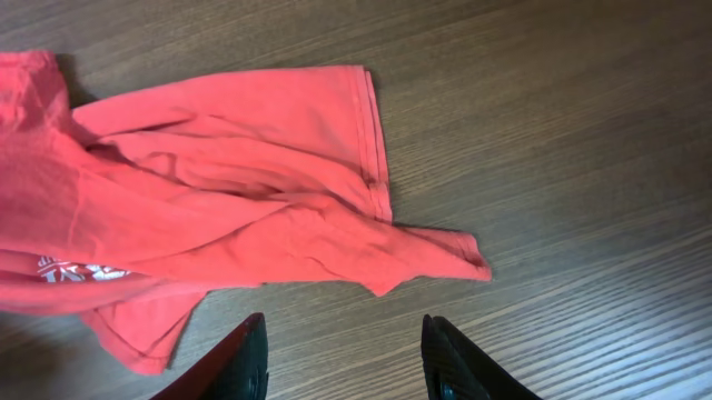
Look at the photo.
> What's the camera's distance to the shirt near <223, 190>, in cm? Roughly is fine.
Roughly 32 centimeters
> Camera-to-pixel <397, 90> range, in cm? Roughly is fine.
Roughly 33 centimeters
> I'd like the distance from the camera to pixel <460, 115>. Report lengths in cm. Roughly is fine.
Roughly 33 centimeters
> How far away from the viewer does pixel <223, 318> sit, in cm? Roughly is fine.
Roughly 31 centimeters
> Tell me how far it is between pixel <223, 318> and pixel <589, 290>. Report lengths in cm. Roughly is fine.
Roughly 32 centimeters
